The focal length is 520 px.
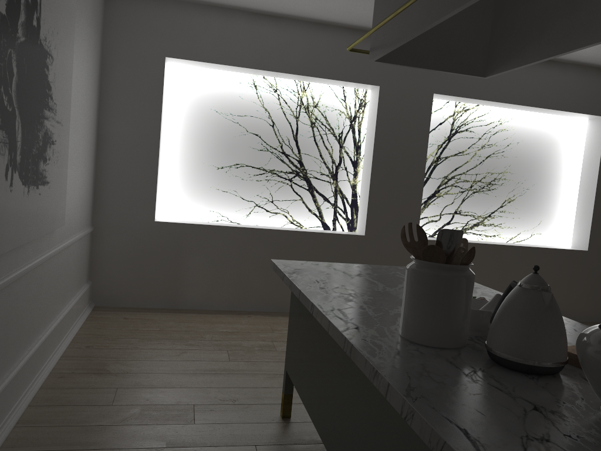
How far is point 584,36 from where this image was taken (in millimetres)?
1252

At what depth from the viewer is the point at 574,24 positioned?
129 cm

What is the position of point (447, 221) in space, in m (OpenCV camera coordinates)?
(1.43, -0.04, 5.06)

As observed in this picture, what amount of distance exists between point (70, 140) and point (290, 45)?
193 cm

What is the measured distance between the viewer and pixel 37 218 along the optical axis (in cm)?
230

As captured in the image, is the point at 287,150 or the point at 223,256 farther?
the point at 287,150

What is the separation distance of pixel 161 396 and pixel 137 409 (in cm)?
17

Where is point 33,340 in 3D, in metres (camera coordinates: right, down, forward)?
(-1.30, 0.56, 2.53)

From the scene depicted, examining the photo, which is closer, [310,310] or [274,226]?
[310,310]

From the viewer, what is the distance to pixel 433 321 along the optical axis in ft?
4.20

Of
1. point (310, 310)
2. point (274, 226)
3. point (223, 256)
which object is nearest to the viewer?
point (310, 310)

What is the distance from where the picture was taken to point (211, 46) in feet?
13.2

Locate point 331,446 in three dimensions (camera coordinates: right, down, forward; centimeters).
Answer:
(10, 71, 166)

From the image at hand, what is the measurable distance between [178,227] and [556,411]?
3.48m

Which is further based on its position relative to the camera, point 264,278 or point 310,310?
point 264,278

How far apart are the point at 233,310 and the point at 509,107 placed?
10.2 feet

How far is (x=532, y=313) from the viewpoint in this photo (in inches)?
45.1

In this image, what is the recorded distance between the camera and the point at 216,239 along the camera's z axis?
419 cm

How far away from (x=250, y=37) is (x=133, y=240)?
1.83 m

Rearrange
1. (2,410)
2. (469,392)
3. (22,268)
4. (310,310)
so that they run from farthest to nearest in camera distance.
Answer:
(22,268), (2,410), (310,310), (469,392)

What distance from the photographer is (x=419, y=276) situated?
130 centimetres

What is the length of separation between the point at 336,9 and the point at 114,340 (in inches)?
109

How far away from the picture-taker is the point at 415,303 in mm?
1307
